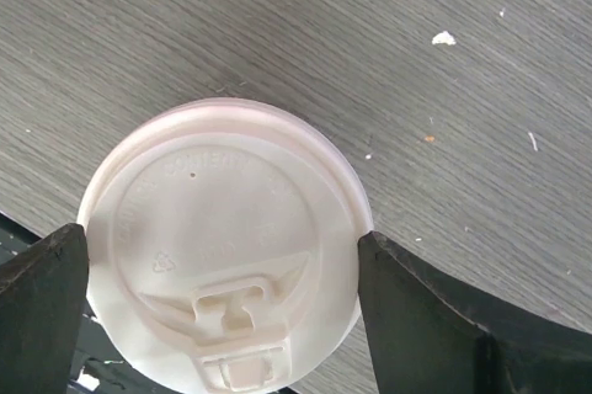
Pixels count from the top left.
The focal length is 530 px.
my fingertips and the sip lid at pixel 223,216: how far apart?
9 millimeters.

